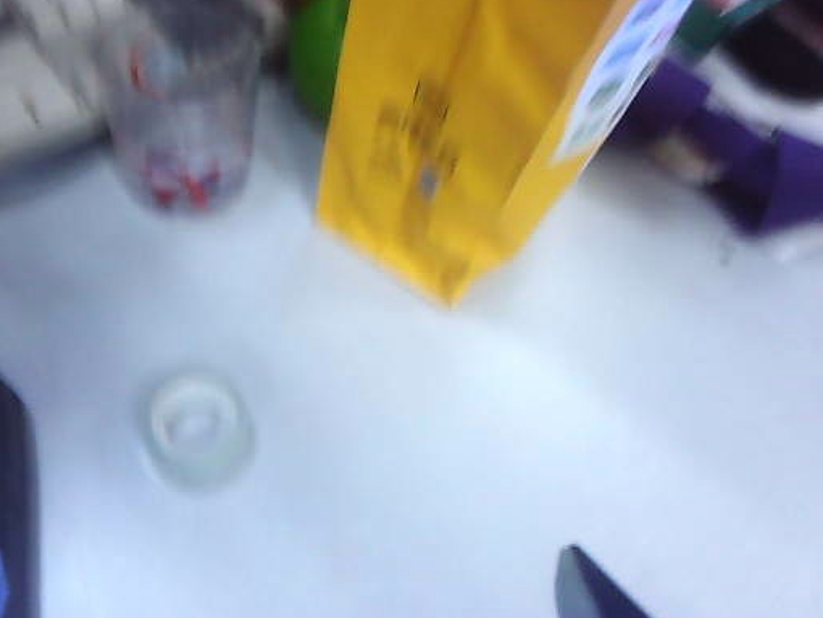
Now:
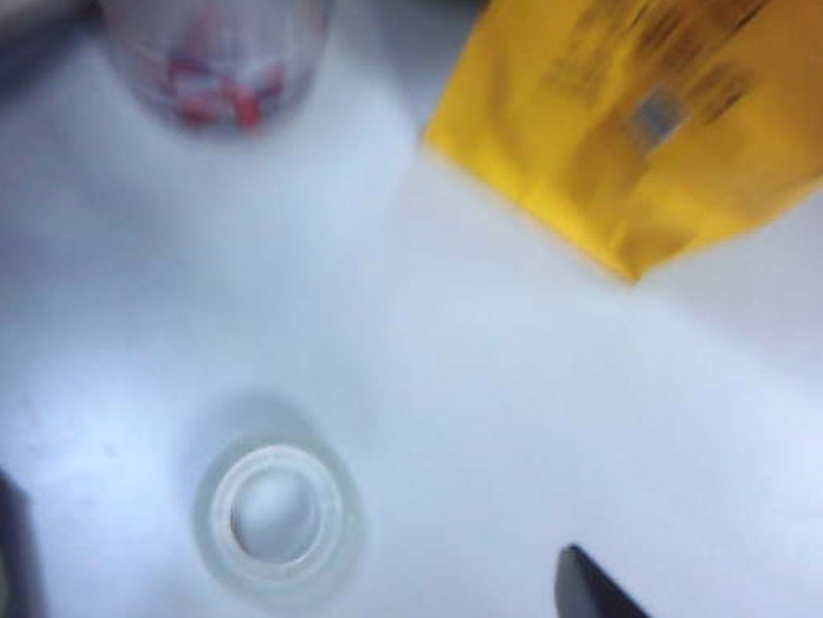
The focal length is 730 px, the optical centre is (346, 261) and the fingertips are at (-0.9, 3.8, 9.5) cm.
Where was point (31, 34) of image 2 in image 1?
[66, 152]
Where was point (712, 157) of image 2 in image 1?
[456, 200]
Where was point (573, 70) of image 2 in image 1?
[382, 156]
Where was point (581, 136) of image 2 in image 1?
[401, 201]
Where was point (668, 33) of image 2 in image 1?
[419, 127]
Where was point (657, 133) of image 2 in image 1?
[430, 190]
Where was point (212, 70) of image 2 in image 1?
[173, 164]
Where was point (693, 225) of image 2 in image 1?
[465, 253]
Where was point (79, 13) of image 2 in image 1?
[98, 140]
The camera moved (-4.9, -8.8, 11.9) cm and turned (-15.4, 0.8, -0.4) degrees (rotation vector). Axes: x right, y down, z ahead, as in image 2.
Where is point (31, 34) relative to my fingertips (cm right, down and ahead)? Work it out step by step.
Match in image 1: (66, 152)
Lens distortion: small
Corrected for the turn = (66, 152) rotated by (15.4, -0.8, 0.4) degrees = (32, -66)
Disparity in y = -66 - 34 = -100 px
Pixels from centre = -66 - 261 = -327 px
Depth = (focal length * move down - pixels from centre * move ahead) / disparity = (730 * (-8.8) - (-327) * 11.9) / (-100) = (-6424 - (-3891.3)) / (-100) = -2532.7 / (-100) = 25.3 cm
Right of the camera = (x - centre x) * depth / focal length = (31 - 346) * 25.3 / 730 = -10.9 cm
Down from the camera = (y - centre y) * depth / focal length = (34 - 261) * 25.3 / 730 = -7.9 cm
From the fingertips = (right, down, depth) - fingertips = (-10.9, -7.9, 25.3) - (-0.9, 3.8, 9.5) = (-10.0, -11.7, 15.8) cm
Between the fingers? no
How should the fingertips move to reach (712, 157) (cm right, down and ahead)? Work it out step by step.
Match in image 1: (456, 200)
Lens distortion: small
Corrected for the turn = (456, 200) rotated by (15.4, -0.8, 0.4) degrees = (453, -6)
Disparity in x = 453 - 712 = -259 px
Pixels from centre = 453 - 346 = 107 px
Depth = (focal length * move right - pixels from centre * move ahead) / disparity = (730 * (-4.9) - 107 * 11.9) / (-259) = (-3577 - 1273.3) / (-259) = -4850.3 / (-259) = 18.7 cm
Right of the camera = (x - centre x) * depth / focal length = (712 - 346) * 18.7 / 730 = 9.4 cm
Down from the camera = (y - centre y) * depth / focal length = (157 - 261) * 18.7 / 730 = -2.7 cm
From the fingertips = (right, down, depth) - fingertips = (9.4, -2.7, 18.7) - (-0.9, 3.8, 9.5) = (10.3, -6.5, 9.2) cm
Between the fingers? no
